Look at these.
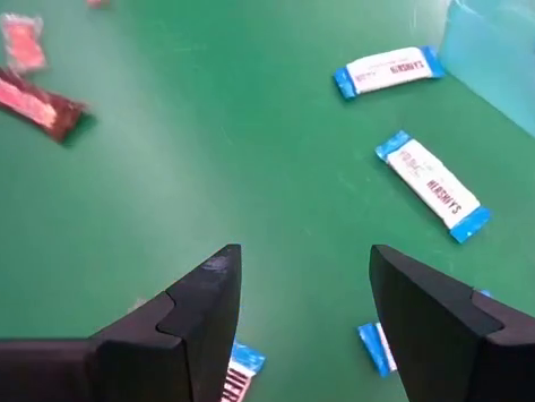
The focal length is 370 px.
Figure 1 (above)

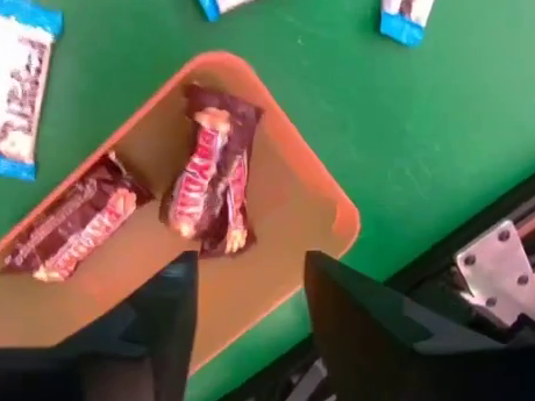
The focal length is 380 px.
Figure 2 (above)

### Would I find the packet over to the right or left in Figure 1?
Right.

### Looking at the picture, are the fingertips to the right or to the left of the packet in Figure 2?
Left.

